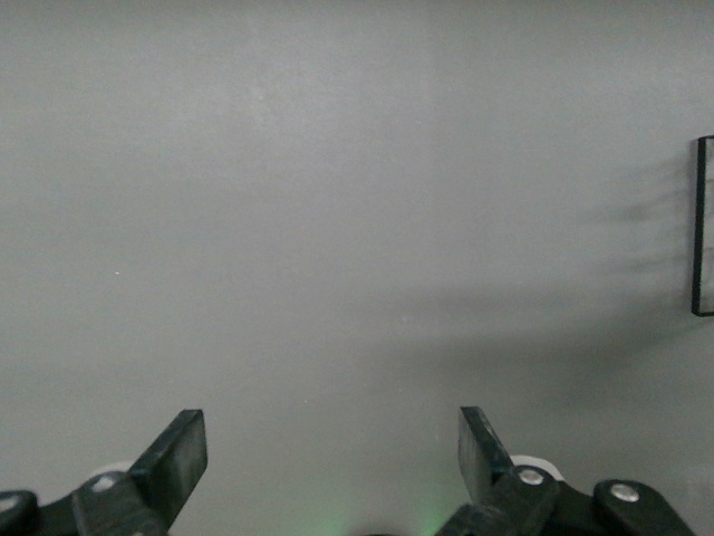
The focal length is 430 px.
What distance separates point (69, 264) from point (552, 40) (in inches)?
26.43

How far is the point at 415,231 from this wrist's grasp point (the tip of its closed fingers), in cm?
41.1

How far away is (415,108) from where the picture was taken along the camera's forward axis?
20.49 inches

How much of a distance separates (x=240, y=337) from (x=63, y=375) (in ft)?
0.876

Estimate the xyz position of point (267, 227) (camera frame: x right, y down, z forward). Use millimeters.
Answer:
(-120, -59, 556)

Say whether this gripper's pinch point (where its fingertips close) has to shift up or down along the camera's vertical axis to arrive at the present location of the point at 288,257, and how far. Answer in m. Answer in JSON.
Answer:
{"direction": "up", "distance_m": 0.082}

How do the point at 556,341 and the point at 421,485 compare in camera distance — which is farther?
the point at 421,485

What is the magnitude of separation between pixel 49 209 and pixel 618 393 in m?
0.799

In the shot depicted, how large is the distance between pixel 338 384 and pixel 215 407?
0.179 metres

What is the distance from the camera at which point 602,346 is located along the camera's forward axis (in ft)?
1.879

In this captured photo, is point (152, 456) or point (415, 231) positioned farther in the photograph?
point (415, 231)

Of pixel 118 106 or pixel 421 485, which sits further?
pixel 421 485

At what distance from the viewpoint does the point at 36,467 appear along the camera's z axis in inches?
25.25

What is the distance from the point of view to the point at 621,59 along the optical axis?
19.75 inches

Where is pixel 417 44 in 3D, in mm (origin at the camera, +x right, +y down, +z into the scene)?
(67, -269, 506)

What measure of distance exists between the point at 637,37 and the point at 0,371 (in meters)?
0.937

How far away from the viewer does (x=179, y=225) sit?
1.837 ft

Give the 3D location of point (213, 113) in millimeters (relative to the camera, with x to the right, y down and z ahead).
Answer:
(-181, -196, 530)

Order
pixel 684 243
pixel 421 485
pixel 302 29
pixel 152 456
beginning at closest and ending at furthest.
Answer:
pixel 152 456 < pixel 302 29 < pixel 684 243 < pixel 421 485

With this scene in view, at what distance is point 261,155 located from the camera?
0.538 metres

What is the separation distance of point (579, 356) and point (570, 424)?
101 mm

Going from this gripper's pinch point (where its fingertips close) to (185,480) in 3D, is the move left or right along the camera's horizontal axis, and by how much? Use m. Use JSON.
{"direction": "left", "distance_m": 0.045}

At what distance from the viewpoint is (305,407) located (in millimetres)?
606

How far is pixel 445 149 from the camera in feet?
1.734

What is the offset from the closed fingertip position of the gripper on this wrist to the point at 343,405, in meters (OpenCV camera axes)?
(-0.014, 0.123, 0.439)

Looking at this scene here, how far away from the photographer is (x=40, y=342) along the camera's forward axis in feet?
1.970

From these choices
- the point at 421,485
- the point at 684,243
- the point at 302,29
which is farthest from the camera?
the point at 421,485
